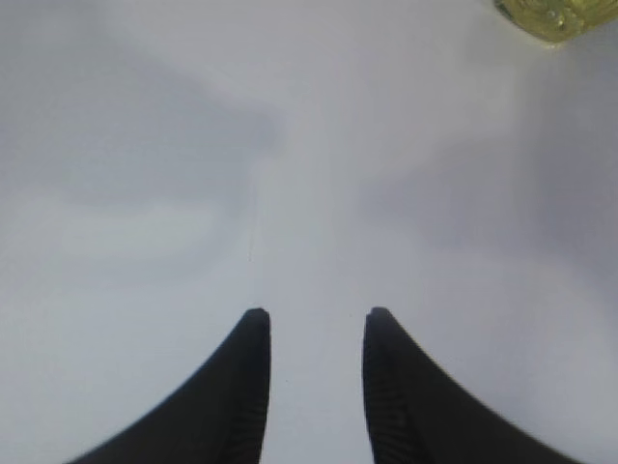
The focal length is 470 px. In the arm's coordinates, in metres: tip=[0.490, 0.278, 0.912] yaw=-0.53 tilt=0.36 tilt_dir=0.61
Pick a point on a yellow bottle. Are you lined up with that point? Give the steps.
Yellow bottle: pixel (552, 19)
Spot straight below the gripper: (273, 261)
Gap right in the image ≈ 0.158 m
Gap up in the image ≈ 0.136 m
Image right, in the arm's axes = (cos(yaw), sin(yaw)) = (cos(-0.53), sin(-0.53)) = (0.863, -0.506)
Image up, in the arm's axes = (-sin(yaw), cos(yaw)) = (0.506, 0.863)
Move = gap right · image right + gap up · image up = 0.158 · (0.863, -0.506) + 0.136 · (0.506, 0.863) = (0.205, 0.037) m
Goal = tip + move = (0.490, 0.278) + (0.205, 0.037) = (0.695, 0.315) m
Distance to move = √(0.205² + 0.037²) = 0.208 m
Lined up (within 0.02 m)? 0.208 ≥ 0.02, so no
